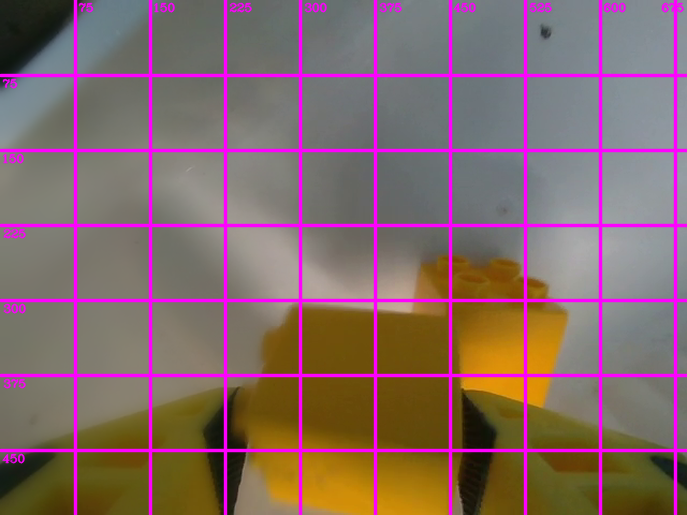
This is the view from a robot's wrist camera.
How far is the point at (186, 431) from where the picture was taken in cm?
6.8
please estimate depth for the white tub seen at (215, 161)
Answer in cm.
12.1
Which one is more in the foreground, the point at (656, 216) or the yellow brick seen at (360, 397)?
yellow brick seen at (360, 397)
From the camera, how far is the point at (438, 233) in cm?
13.0
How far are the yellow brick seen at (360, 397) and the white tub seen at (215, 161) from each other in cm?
7.9
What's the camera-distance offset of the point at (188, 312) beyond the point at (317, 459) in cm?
5.9
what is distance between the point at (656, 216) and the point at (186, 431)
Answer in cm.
14.5
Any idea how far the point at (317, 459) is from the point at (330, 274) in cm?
6.4
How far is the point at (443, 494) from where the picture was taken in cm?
7.4
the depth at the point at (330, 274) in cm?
13.3
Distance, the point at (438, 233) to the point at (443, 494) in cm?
7.6
